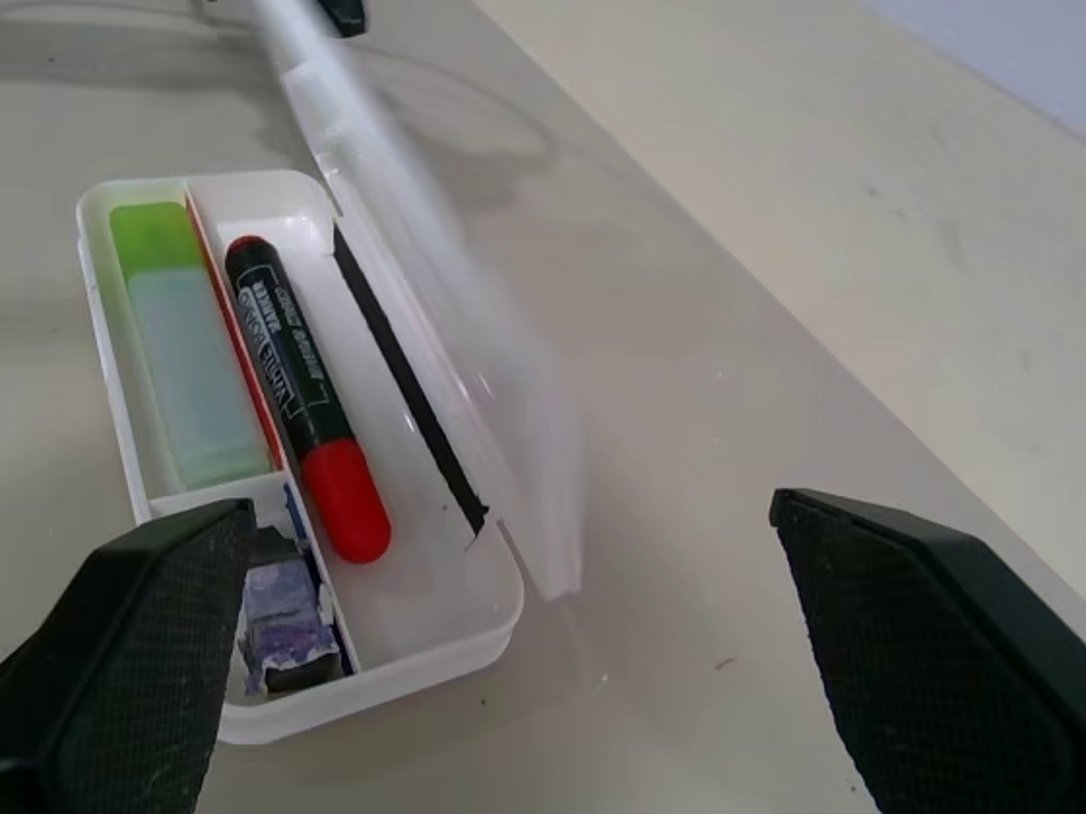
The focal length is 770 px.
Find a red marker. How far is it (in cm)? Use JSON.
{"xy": [282, 349], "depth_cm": 23.8}
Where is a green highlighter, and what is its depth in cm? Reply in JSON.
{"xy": [204, 407], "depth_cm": 22.4}
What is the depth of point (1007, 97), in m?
0.56
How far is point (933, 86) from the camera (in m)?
0.55
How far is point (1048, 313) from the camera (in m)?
0.38
